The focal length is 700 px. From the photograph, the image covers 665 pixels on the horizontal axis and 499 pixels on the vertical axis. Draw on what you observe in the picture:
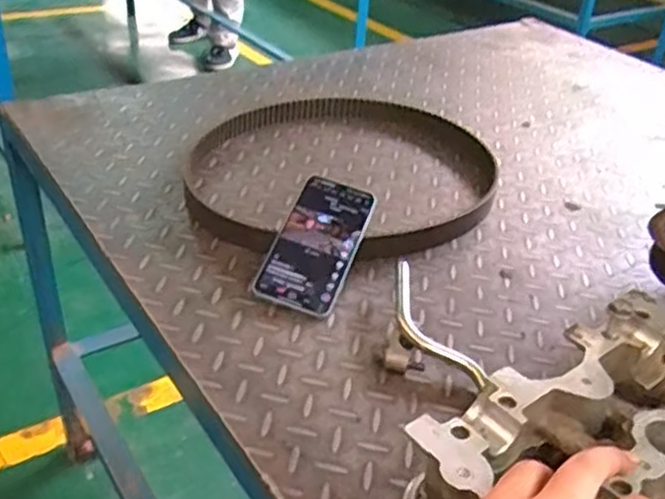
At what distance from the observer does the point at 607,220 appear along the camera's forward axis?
31.43 inches

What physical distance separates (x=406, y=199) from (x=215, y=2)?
72.03 inches

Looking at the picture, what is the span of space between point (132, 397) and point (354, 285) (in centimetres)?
85.4

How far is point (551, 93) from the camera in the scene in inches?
41.09

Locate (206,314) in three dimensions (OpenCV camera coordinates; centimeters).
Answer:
(-11.2, 5.8, 62.3)

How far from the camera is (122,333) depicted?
1196 mm

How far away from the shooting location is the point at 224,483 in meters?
1.23

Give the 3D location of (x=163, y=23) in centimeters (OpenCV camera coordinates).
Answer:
(-60.6, -81.3, 253.2)

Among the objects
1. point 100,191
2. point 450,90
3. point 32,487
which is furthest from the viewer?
point 32,487

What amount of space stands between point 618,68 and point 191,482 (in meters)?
1.00

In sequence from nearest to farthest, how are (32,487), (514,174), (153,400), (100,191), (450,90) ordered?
(100,191)
(514,174)
(450,90)
(32,487)
(153,400)

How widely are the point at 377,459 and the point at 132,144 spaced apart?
1.681ft

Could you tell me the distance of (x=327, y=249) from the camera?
0.67 m

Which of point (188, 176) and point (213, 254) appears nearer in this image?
point (213, 254)

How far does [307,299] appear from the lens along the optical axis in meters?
0.63

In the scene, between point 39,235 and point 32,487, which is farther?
point 32,487

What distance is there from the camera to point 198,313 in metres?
0.62

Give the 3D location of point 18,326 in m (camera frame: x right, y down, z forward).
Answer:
(-0.662, 0.162, 1.486)

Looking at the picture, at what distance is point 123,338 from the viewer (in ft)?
3.94

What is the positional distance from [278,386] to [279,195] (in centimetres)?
28.3

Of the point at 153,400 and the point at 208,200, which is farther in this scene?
the point at 153,400

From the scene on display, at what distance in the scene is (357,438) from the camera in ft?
1.75

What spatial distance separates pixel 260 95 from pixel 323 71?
0.12 meters
